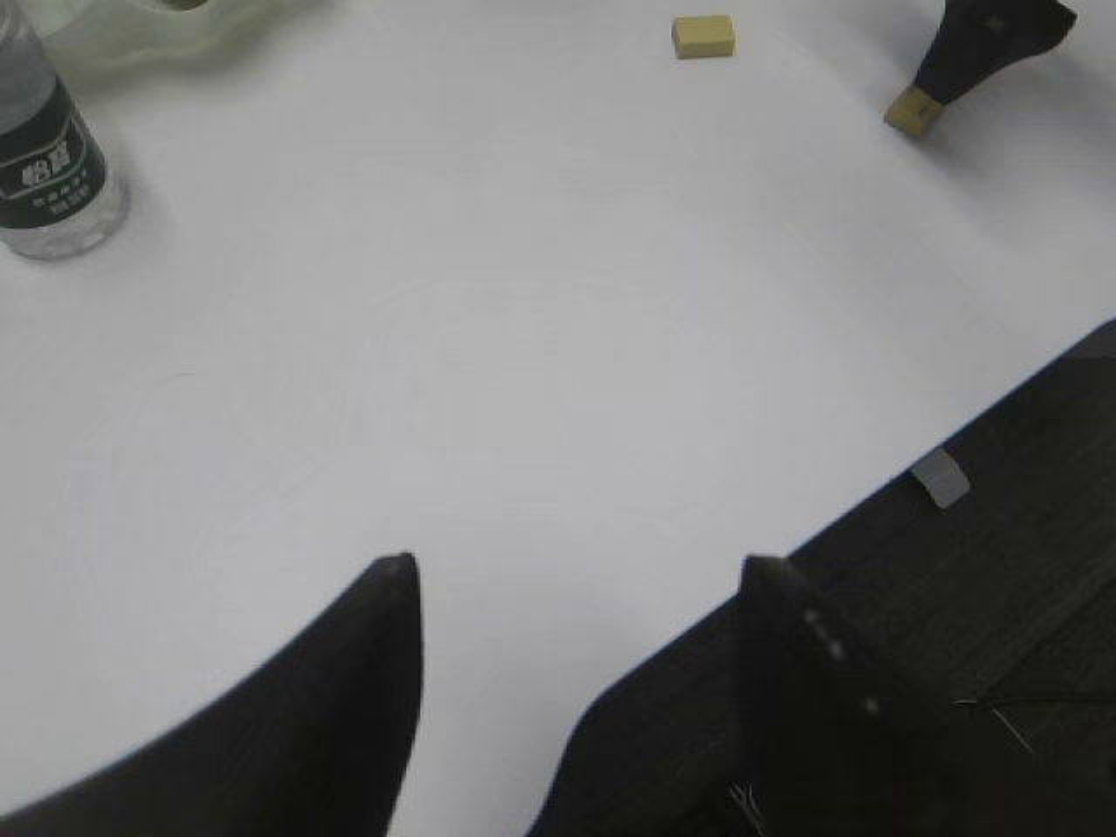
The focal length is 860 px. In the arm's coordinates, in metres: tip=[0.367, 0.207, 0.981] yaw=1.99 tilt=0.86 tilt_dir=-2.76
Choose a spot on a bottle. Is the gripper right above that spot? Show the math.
Bottle: pixel (63, 201)
Going straight down, the gripper lands at: (540, 757)
Error right in the image: about -0.212 m
Error up in the image: about 0.218 m
Image right, in the arm's axes = (cos(yaw), sin(yaw)) = (cos(1.99), sin(1.99)) = (-0.407, 0.913)
Image up, in the arm's axes = (-sin(yaw), cos(yaw)) = (-0.913, -0.407)
Move = error right * image right + error up * image up = -0.212 * (-0.407, 0.913) + 0.218 * (-0.913, -0.407) = (-0.113, -0.282) m
Goal = tip + move = (0.367, 0.207) + (-0.113, -0.282) = (0.254, -0.075) m
Distance to move = sqrt((-0.113)^2 + (-0.282)^2) = 0.304 m
Lined up (within 0.02 m)? 0.304 >= 0.02, so no
